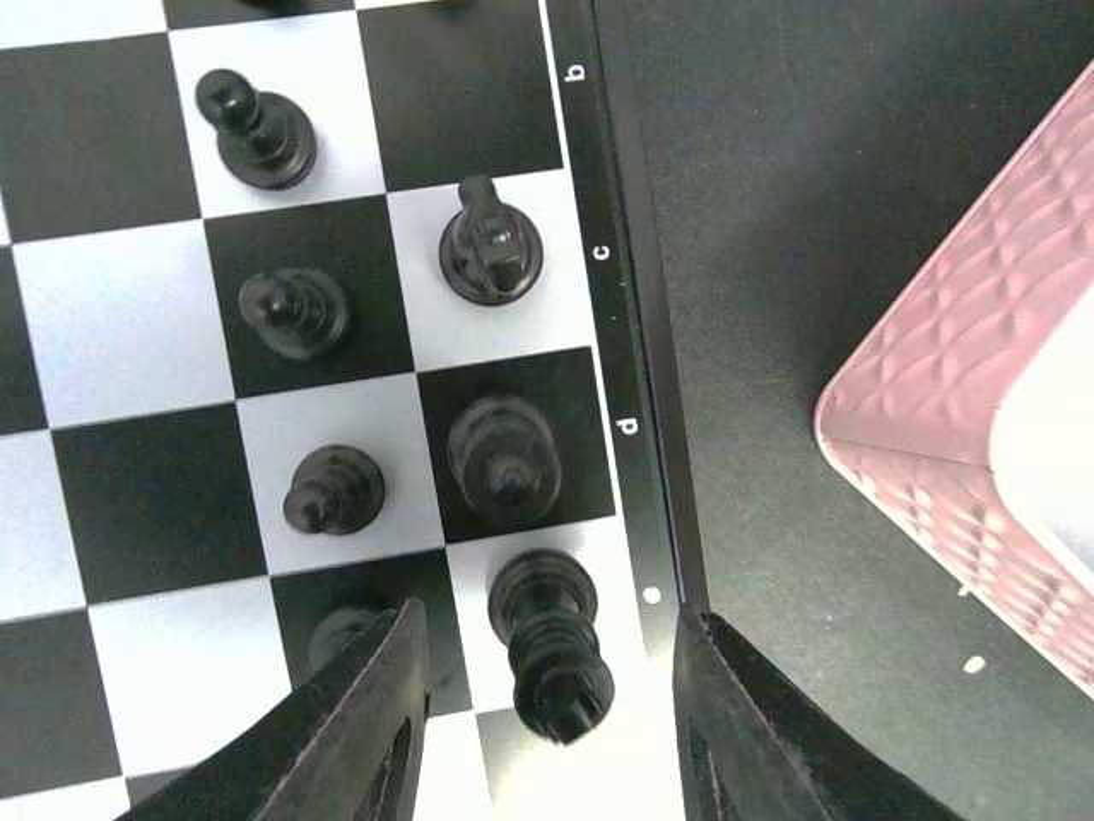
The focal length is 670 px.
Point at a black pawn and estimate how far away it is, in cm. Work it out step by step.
Location: (267, 144)
Edge pixels: (232, 171), (272, 92)
Span in pixels = √((272 - 232)² + (171 - 92)²) = 89 px
True span ≈ 1.4 cm
Distance = focal length × true span / span in pixels = 670 × 1.4 / 89 = 10.5 cm
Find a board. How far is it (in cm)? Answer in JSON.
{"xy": [164, 599], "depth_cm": 11.7}
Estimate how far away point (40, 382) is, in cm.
11.3
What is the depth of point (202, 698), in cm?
11.9
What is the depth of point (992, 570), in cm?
12.3
